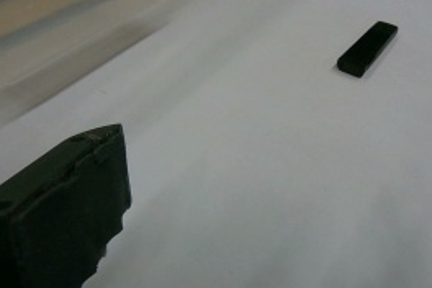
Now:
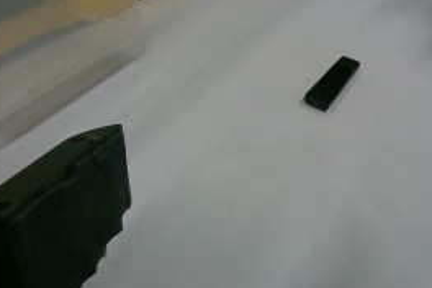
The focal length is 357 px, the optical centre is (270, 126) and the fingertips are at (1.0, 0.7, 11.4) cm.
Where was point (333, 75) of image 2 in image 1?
[368, 40]
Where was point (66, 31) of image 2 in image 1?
[88, 4]
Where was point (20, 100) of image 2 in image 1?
[38, 67]
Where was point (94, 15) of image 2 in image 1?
out of view
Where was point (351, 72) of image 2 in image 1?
[388, 37]
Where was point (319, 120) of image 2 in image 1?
[353, 87]
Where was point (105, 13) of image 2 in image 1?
out of view
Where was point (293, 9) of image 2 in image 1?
out of view
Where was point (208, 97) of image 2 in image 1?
[233, 65]
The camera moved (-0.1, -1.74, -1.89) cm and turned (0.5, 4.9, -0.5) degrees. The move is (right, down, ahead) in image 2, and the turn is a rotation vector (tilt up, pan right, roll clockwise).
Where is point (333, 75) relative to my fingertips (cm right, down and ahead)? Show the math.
Match in image 1: (368, 40)
Lens distortion: small
Corrected for the turn = (368, 40) rotated by (-0.5, -4.9, 0.5) degrees = (336, 46)
Disparity in y = 46 - 75 = -29 px
Pixels from centre = 46 - 126 = -80 px
Depth = (focal length * move down - pixels from centre * move ahead) / disparity = (357 * (-1.74) - (-80) * (-1.89)) / (-29) = (-621.18 - 151.2) / (-29) = -772.38 / (-29) = 26.6 cm
Right of the camera = (x - centre x) * depth / focal length = (333 - 270) * 26.6 / 357 = 4.7 cm
Down from the camera = (y - centre y) * depth / focal length = (75 - 126) * 26.6 / 357 = -3.8 cm
From the fingertips = (right, down, depth) - fingertips = (4.7, -3.8, 26.6) - (1.0, 0.7, 11.4) = (3.7, -4.5, 15.2) cm
Between the fingers? no
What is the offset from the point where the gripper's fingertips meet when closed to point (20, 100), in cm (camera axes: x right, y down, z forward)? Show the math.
Match in image 1: (38, 67)
Lens distortion: small
Corrected for the turn = (38, 67) rotated by (-0.5, -4.9, 0.5) degrees = (-7, 64)
Disparity in y = 64 - 100 = -36 px
Pixels from centre = 64 - 126 = -62 px
Depth = (focal length * move down - pixels from centre * move ahead) / disparity = (357 * (-1.74) - (-62) * (-1.89)) / (-36) = (-621.18 - 117.18) / (-36) = -738.36 / (-36) = 20.5 cm
Right of the camera = (x - centre x) * depth / focal length = (20 - 270) * 20.5 / 357 = -14.4 cm
Down from the camera = (y - centre y) * depth / focal length = (100 - 126) * 20.5 / 357 = -1.5 cm
From the fingertips = (right, down, depth) - fingertips = (-14.4, -1.5, 20.5) - (1.0, 0.7, 11.4) = (-15.4, -2.2, 9.1) cm
Between the fingers? no
